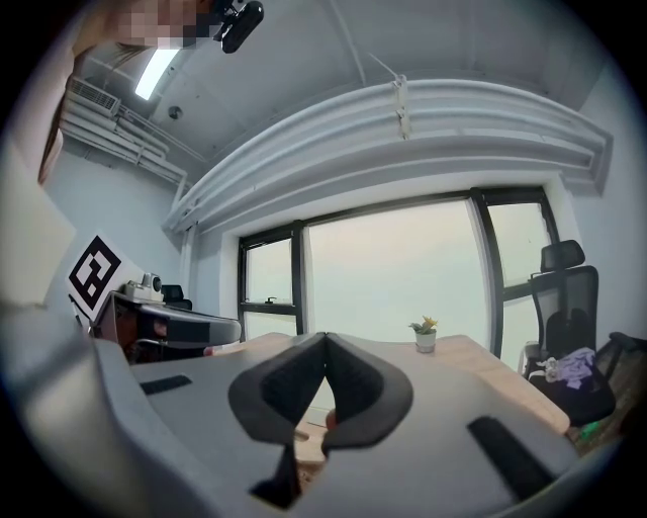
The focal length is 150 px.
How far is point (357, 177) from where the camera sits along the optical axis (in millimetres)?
1087

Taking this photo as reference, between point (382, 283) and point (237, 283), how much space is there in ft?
5.583

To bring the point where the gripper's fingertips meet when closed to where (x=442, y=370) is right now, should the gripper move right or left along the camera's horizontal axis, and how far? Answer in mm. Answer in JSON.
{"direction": "right", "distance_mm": 453}

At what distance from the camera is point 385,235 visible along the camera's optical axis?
128.6 centimetres

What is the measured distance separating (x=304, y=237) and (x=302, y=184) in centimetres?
52.3

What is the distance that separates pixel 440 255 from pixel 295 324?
146.4 centimetres

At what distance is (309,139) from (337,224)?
2.625 ft

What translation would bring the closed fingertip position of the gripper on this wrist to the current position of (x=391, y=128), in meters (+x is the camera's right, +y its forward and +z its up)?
(0.410, 0.632, 0.854)

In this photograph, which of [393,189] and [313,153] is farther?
[393,189]

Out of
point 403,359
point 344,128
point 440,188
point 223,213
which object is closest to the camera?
point 403,359

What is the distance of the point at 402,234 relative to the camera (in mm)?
1228

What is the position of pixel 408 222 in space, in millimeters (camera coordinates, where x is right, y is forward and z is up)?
(717, 1221, 314)

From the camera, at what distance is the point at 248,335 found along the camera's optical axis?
67.09 inches

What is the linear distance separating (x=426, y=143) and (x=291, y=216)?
1.302m

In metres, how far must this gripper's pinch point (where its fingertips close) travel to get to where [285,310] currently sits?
1.528

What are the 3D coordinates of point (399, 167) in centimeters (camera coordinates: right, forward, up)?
(54.0, 96.9, 66.9)

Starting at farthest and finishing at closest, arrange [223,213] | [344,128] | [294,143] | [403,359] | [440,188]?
1. [223,213]
2. [440,188]
3. [294,143]
4. [344,128]
5. [403,359]

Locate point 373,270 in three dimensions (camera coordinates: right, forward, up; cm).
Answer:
(40.4, 128.2, -10.8)

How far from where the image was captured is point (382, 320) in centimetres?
118.7

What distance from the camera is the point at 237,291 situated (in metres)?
1.758

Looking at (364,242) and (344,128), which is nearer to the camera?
(344,128)

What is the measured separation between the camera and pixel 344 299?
1.343 m

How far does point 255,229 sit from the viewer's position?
5.518ft

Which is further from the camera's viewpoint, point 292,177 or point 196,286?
point 196,286

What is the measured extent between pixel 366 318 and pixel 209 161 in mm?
3313

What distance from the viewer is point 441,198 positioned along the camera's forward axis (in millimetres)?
1071

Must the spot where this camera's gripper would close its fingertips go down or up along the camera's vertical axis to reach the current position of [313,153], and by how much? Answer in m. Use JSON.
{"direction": "up", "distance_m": 0.776}
